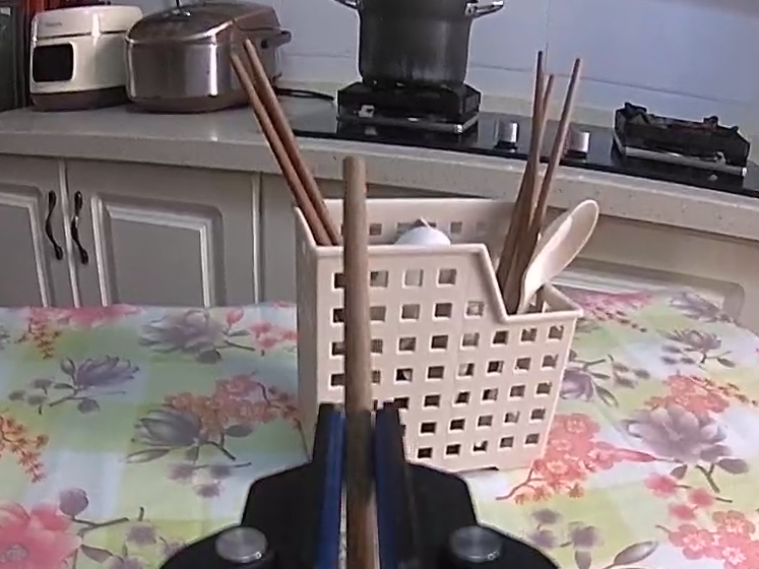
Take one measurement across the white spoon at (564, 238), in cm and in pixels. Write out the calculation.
Real size ≈ 6.9 cm
Edges: (520, 292), (596, 201)
Size in the image = sqrt((596 - 520)^2 + (292 - 201)^2) = 119 px
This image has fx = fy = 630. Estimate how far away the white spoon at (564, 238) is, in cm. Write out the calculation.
Distance = focal length * real size / size in the image = 630 * 6.9 / 119 = 36.5 cm
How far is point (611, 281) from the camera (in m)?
0.77
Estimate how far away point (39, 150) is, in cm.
97.5
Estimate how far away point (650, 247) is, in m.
0.73
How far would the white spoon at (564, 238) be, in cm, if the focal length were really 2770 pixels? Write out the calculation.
Distance = focal length * real size / size in the image = 2770 * 6.9 / 119 = 160.6 cm
